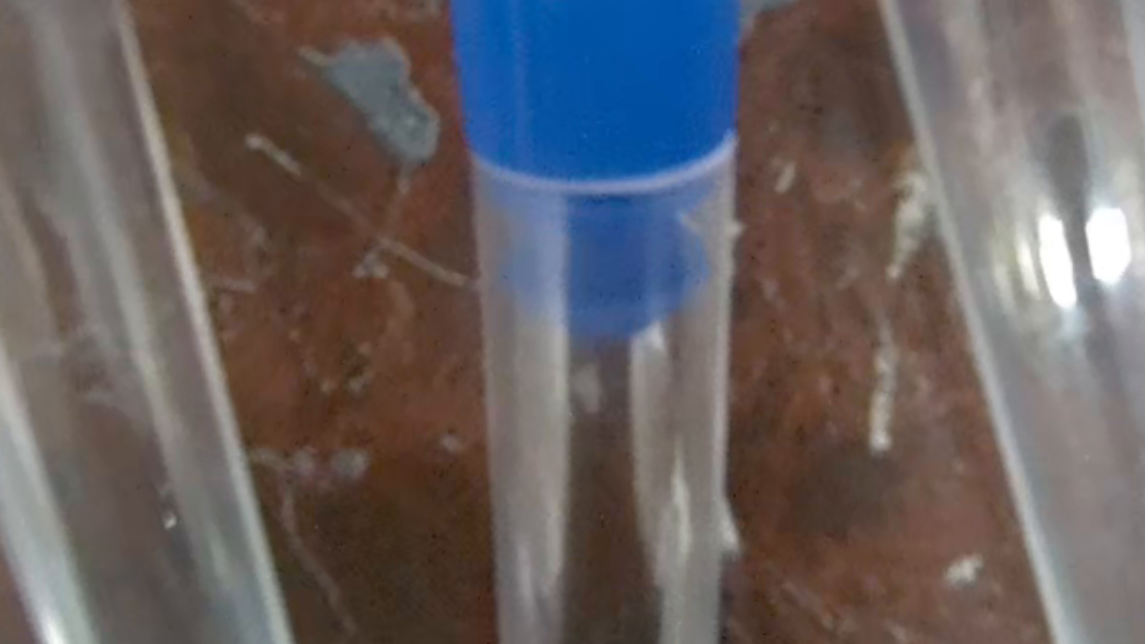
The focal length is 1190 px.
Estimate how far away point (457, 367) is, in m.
0.082
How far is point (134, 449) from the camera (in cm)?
8.4
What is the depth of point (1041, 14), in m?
0.071
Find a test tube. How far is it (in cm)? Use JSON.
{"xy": [113, 316], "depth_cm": 8.0}
